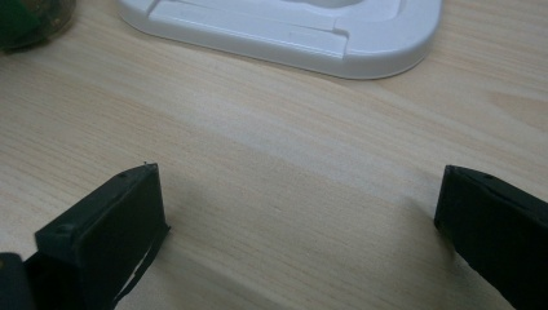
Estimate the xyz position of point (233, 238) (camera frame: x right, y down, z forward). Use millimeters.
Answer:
(-13, 28, 94)

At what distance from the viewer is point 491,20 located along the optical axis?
0.469 ft

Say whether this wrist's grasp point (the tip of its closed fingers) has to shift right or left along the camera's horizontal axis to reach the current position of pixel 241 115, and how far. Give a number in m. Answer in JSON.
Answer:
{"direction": "left", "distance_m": 0.022}

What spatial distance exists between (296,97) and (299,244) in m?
0.06

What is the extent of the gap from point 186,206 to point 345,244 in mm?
56

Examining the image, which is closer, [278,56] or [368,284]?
[368,284]

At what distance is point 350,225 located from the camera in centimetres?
9.6

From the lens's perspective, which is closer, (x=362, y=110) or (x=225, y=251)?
(x=225, y=251)

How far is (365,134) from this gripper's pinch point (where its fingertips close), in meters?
0.03

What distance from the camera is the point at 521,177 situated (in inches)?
4.08

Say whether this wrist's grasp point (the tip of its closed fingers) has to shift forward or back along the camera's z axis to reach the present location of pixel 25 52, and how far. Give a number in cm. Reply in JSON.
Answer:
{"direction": "forward", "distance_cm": 2.2}

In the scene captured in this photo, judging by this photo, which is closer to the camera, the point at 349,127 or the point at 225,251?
the point at 225,251

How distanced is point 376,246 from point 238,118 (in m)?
0.07

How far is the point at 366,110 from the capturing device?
0.387 ft

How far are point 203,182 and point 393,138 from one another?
7.6 centimetres

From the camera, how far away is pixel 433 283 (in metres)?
0.09

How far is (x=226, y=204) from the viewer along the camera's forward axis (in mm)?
100

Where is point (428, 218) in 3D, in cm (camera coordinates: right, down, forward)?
(5.4, 2.2, 9.7)

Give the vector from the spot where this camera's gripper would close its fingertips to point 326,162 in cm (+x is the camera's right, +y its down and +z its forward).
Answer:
(1.1, -0.4, -0.5)

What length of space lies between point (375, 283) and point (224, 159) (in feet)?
0.22

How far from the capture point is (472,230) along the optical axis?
0.07 m

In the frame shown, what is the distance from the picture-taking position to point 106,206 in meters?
0.06

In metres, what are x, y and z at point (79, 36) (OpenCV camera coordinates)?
(-0.097, -0.059, 0.140)

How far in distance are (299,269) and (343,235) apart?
19 millimetres

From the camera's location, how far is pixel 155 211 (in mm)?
79
